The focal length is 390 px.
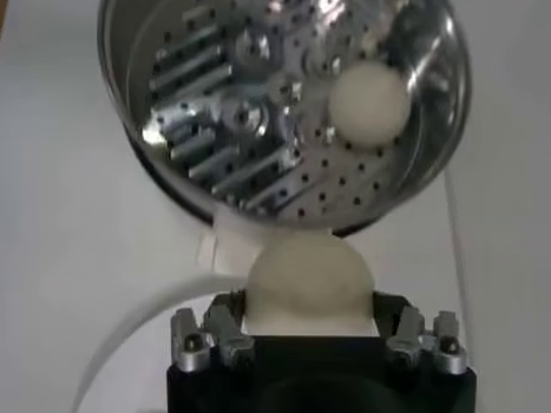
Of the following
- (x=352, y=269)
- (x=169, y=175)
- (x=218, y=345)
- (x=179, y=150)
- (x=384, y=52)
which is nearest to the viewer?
(x=218, y=345)

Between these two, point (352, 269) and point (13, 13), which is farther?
point (13, 13)

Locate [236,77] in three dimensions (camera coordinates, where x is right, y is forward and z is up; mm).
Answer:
(-36, 365, 121)

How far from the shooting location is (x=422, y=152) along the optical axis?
0.34m

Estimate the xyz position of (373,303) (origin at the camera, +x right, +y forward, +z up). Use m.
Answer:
(0.059, 0.228, -0.058)

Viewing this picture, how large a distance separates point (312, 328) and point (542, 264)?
424 millimetres

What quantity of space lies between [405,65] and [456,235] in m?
0.25

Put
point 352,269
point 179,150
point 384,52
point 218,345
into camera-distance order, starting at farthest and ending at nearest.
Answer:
point 384,52 > point 179,150 > point 352,269 > point 218,345

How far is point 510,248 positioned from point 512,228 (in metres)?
0.03

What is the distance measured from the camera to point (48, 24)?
510 millimetres

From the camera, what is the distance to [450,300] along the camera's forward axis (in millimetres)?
492

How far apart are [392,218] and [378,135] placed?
0.19 m

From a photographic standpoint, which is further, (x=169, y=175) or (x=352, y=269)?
(x=169, y=175)

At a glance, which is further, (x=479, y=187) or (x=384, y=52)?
(x=479, y=187)

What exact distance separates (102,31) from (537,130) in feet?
1.80

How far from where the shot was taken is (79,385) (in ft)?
1.32

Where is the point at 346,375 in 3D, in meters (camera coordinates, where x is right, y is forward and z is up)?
(0.025, 0.136, -0.060)

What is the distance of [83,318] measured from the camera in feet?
1.38

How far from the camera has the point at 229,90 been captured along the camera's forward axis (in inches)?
14.21

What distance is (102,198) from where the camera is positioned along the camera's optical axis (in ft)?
1.51

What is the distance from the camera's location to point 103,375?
392 mm

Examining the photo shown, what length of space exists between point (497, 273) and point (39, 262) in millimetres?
553

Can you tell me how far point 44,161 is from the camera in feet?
1.51
